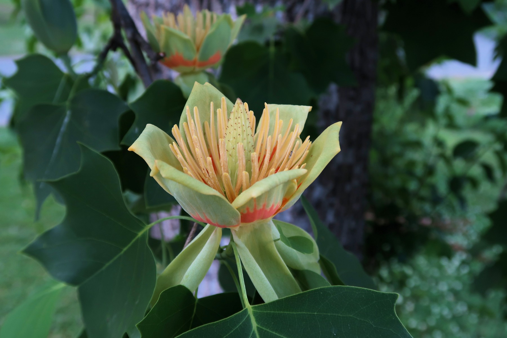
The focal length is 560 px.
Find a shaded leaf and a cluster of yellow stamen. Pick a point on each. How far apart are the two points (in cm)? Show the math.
Shaded leaf: at (65, 133), depth ≈ 24.7 cm
Cluster of yellow stamen: at (237, 148), depth ≈ 16.9 cm
Difference across the image ≈ 7.8 cm
Depth difference = 24.7 - 16.9 = 7.8 cm
Distance = sqrt(difference across the image^2 + depth difference^2) = sqrt(7.8^2 + 7.8^2) = 11.0 cm
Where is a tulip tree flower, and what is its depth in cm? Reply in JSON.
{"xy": [238, 184], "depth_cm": 17.5}
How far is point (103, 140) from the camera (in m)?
0.239
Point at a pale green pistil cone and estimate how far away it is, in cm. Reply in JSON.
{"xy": [238, 141], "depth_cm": 17.7}
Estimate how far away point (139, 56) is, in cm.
24.8
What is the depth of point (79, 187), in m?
0.193
